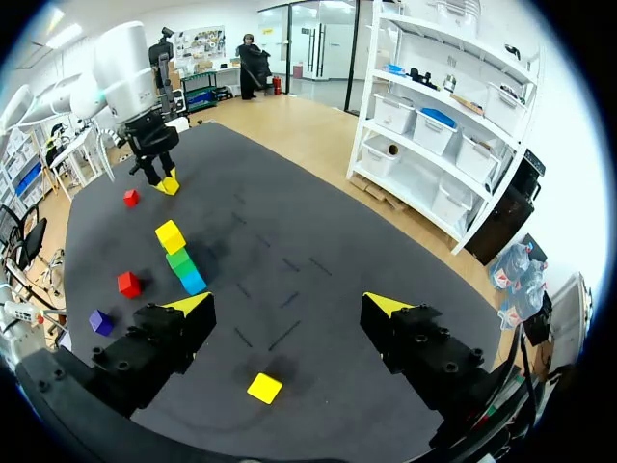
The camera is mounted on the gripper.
The spot at x=417, y=150 appears at a camera distance of 1.084 m.
Relative to the camera, the spot at x=165, y=301 sits at a depth of 0.258 m.
The distance from the camera to the spot at x=199, y=104 comes out to 2.852 m.
The estimated distance from the spot at x=443, y=194 to the spot at x=154, y=181 is 1.536 m.
The 3D distance between the spot at x=165, y=301 and the spot at x=204, y=348 comes to 0.102 m.
Looking through the camera, the spot at x=443, y=194 is about 1.126 m away.
In the depth comparison of the spot at x=204, y=348 and the spot at x=154, y=181, the closer one is the spot at x=204, y=348.
The range from the camera to the spot at x=280, y=366 is 0.215 m.
